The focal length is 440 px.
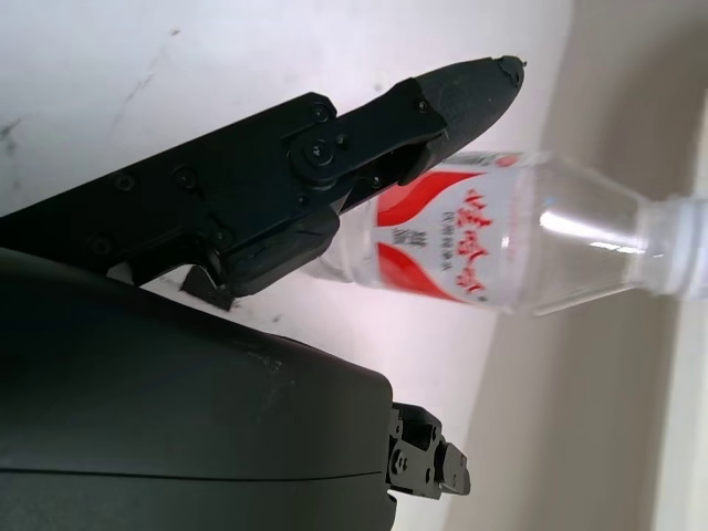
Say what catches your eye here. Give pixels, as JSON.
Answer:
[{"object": "bottle", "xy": [498, 249]}]

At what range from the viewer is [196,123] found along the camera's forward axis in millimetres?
167

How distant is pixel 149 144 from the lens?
0.154m
